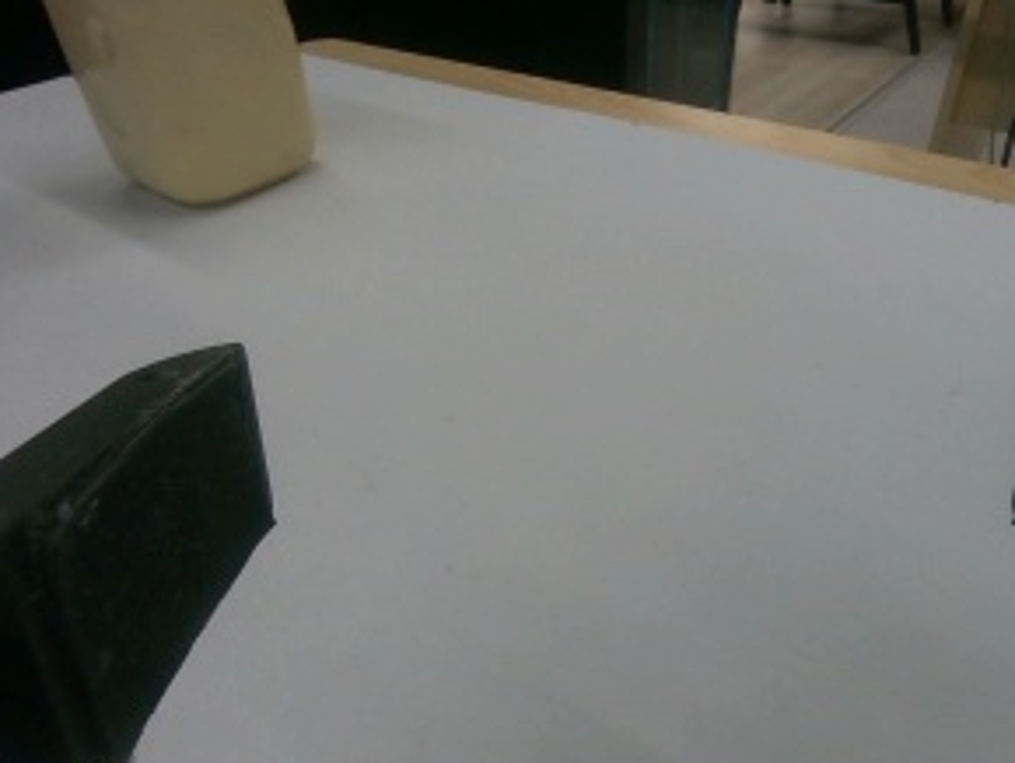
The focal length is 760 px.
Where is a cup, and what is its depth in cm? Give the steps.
Pixel: (187, 78)
Opposite edges: (86, 97), (296, 42)
Apparent size = √((296 - 86)² + (97 - 42)²) = 217 px
Actual size ≈ 9.9 cm
Depth = focal length · actual size / apparent size = 760 · 9.9 / 217 = 34.7 cm
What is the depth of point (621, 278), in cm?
31.2
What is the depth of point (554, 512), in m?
0.212
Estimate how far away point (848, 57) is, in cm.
304.3
